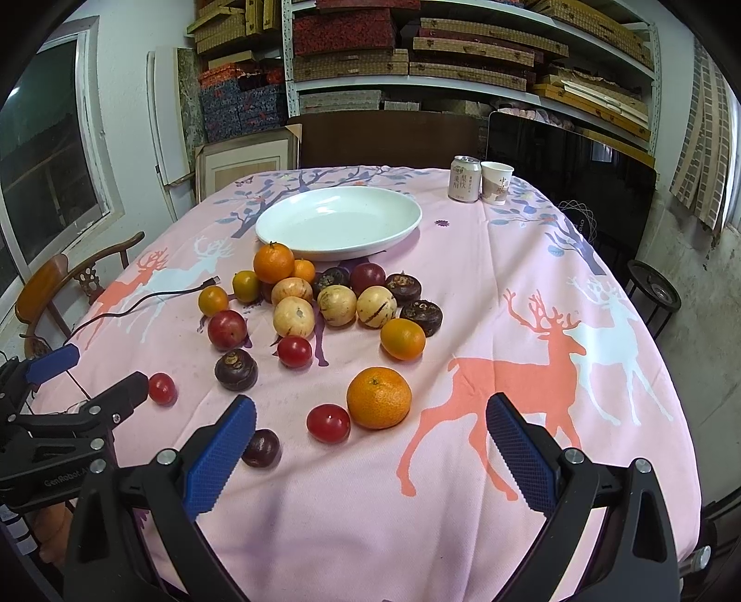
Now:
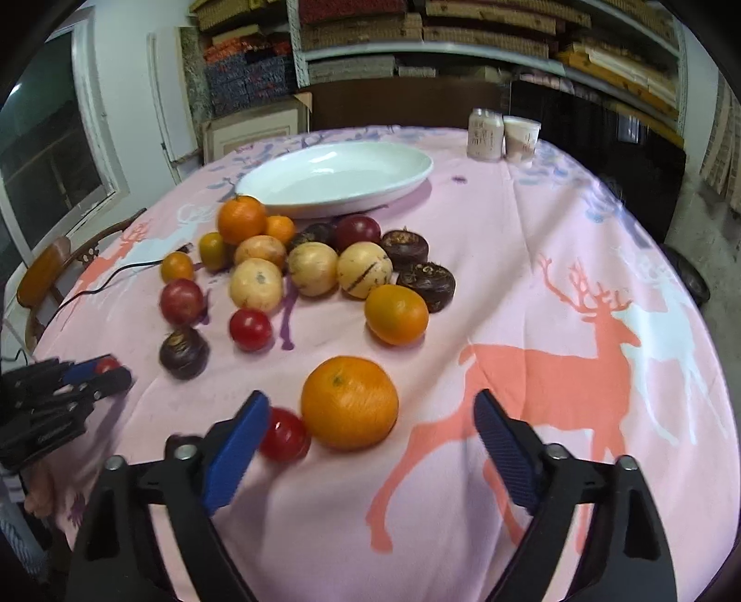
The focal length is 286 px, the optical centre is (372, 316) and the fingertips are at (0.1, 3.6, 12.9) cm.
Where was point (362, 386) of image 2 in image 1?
[390, 385]
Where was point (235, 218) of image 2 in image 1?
[272, 263]
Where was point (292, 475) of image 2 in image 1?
[342, 450]
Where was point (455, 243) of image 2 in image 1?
[441, 283]
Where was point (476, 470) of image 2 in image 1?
[464, 439]
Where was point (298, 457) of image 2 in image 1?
[344, 438]
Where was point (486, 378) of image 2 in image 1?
[466, 380]
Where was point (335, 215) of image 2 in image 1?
[345, 259]
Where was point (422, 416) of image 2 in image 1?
[426, 404]
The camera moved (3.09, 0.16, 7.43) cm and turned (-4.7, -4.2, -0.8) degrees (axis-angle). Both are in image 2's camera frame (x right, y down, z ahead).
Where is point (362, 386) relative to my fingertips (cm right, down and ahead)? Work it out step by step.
Match in image 1: (390, 385)
Lens distortion: small
Without the rotation = (390, 385) rotated by (4.7, 4.2, 0.8) degrees = (410, 361)
Disparity in x = 410 − 362 = 48 px
Pixels from centre = 410 − 372 = 38 px
Depth = (focal length × move right − pixels from centre × move ahead) ÷ disparity = (286 × 3.09 − 38 × 7.43) ÷ 48 = (883.74 − 282.34) ÷ 48 = 601.4 ÷ 48 = 12.5 cm
Right of the camera = (x − centre x) × depth ÷ focal length = (362 − 372) × 12.5 ÷ 286 = -0.4 cm
Down from the camera = (y − centre y) × depth ÷ focal length = (386 − 316) × 12.5 ÷ 286 = 3.1 cm
From the fingertips = (right, down, depth) − fingertips = (-0.4, 3.1, 12.5) − (0.1, 3.6, 12.9) = (-0.5, -0.5, -0.4) cm
Between the fingers? yes
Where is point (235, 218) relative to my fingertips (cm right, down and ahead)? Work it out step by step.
Match in image 1: (272, 263)
Lens distortion: too large to triangulate
Estimated depth ≈ 20.7 cm
Right of the camera ≈ -11.3 cm
Down from the camera ≈ -8.1 cm
From the fingertips = (right, down, depth) − fingertips = (-11.3, -8.1, 20.7) − (0.1, 3.6, 12.9) = (-11.4, -11.7, 7.8) cm
Between the fingers? no
